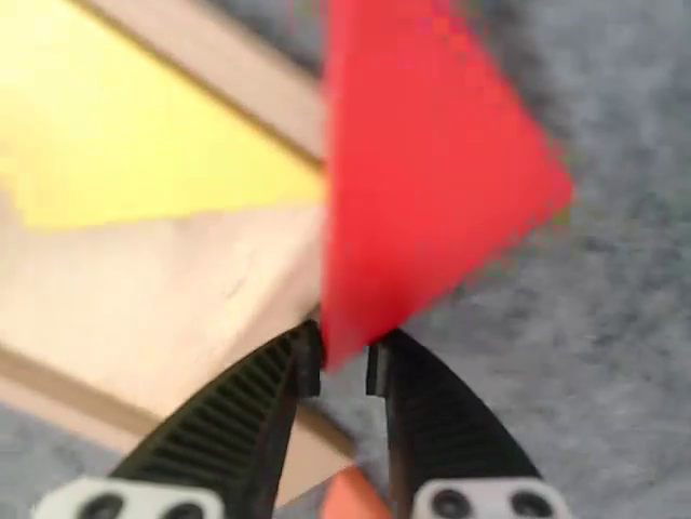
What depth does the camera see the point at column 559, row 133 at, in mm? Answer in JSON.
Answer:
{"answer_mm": 106}
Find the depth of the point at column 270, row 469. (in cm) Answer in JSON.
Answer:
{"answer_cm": 9.1}
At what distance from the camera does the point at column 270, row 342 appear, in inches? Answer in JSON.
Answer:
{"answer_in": 4.6}
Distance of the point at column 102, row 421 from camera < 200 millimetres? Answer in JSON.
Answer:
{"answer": true}
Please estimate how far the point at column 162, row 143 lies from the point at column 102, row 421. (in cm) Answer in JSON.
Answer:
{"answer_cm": 8.8}
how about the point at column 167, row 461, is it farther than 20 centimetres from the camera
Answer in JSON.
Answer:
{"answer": false}
